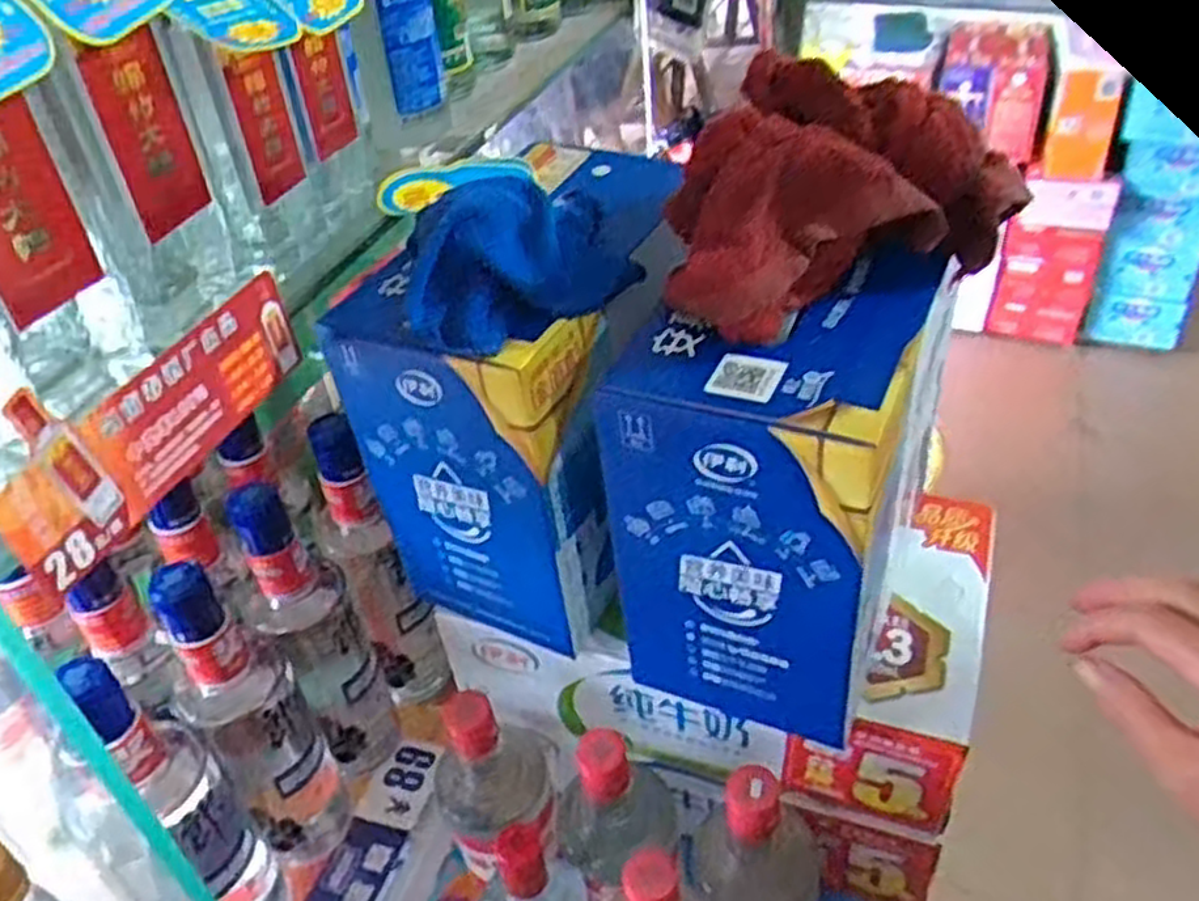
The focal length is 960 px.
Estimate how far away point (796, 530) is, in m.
0.467
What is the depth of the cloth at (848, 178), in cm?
47.0
